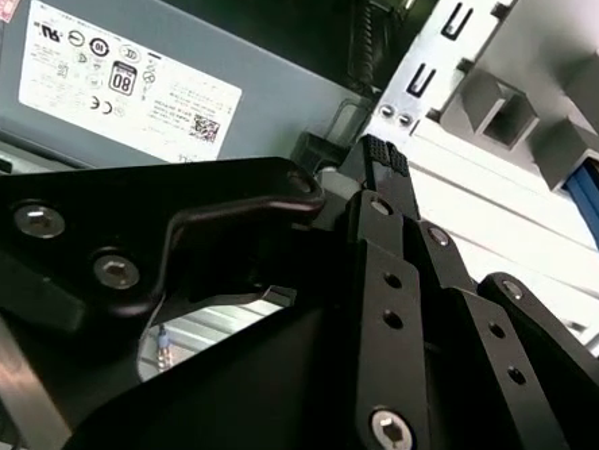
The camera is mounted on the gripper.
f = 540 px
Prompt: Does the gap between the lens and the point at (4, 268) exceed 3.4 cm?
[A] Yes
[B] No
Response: A

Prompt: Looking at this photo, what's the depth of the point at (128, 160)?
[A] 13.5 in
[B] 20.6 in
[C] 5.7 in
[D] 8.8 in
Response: D

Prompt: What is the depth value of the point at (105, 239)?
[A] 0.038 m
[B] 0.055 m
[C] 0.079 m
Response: C

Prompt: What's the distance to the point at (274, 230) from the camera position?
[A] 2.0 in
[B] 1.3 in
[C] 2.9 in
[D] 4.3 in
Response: D

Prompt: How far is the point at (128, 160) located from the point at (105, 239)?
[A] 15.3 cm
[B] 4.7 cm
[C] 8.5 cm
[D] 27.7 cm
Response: A

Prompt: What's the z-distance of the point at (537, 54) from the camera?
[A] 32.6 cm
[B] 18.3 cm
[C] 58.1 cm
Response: A

